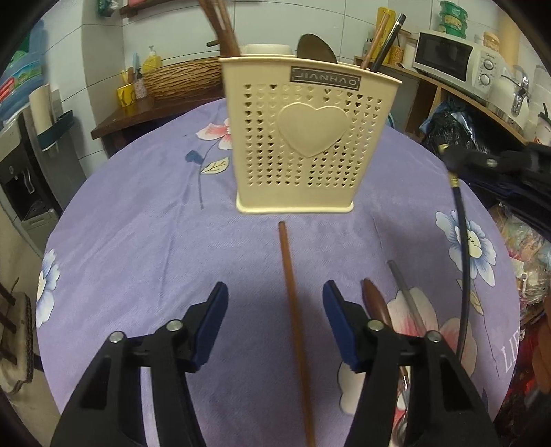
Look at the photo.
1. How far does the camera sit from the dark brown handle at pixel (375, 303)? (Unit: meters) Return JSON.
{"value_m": 0.154}
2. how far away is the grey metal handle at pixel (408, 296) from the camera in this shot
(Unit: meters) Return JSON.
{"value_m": 0.165}
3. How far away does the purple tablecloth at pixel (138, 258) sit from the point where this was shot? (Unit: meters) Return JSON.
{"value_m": 0.175}
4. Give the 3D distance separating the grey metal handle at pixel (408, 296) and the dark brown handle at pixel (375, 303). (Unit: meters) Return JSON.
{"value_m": 0.044}
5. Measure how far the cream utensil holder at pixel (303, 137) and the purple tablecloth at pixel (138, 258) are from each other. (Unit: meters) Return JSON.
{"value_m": 0.189}
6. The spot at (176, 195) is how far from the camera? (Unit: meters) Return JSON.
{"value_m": 0.233}
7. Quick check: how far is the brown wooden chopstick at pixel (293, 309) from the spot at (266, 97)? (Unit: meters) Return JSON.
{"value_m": 0.161}
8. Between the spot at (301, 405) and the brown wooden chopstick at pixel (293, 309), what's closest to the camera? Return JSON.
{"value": "spot at (301, 405)"}
